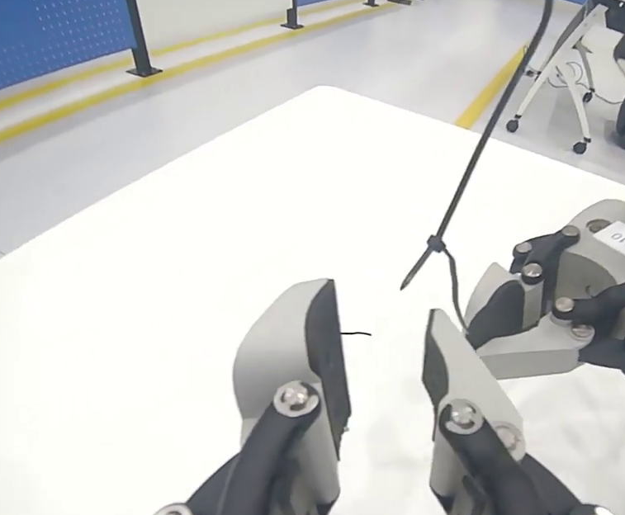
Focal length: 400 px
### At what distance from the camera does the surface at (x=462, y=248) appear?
Roughly 43.0 centimetres

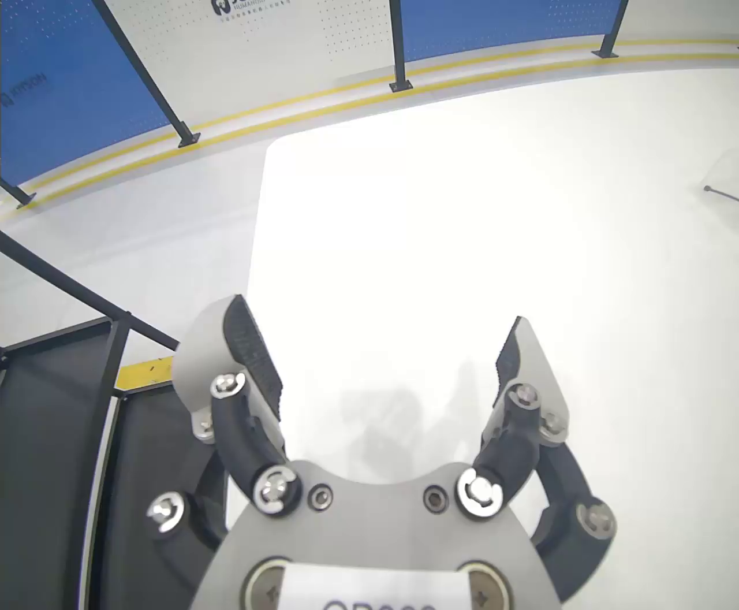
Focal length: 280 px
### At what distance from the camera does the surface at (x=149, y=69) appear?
Roughly 116.8 centimetres

